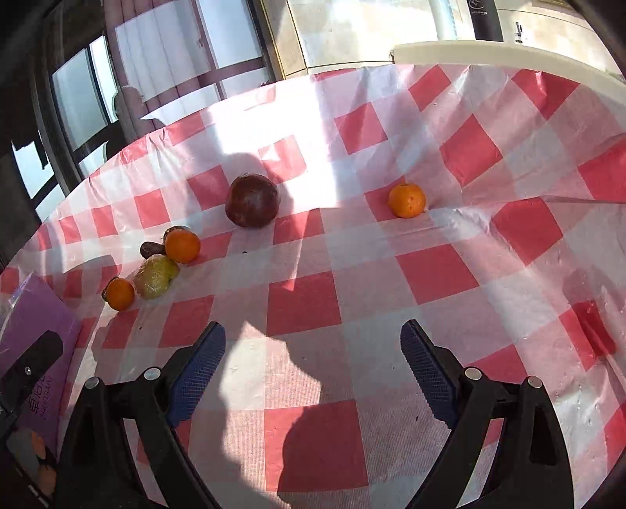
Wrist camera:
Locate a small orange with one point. x=407, y=200
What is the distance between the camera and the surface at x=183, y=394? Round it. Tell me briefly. The depth is 6 centimetres.
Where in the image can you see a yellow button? I don't see any yellow button in this image.
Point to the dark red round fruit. x=252, y=200
